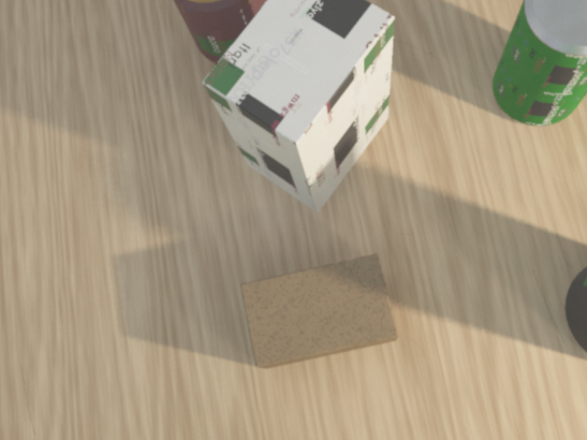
From where the camera sits, does the box at x=306, y=84 lie nearer than the spot at pixel x=258, y=364? Answer yes or no.

Yes

From where the camera sits, does the can at x=563, y=39 lie nearer than the spot at pixel x=501, y=250? Answer yes or no.

Yes

From where the camera sits, does the spot at pixel x=372, y=278 lie nearer than the spot at pixel x=204, y=196? Answer yes or no.

Yes

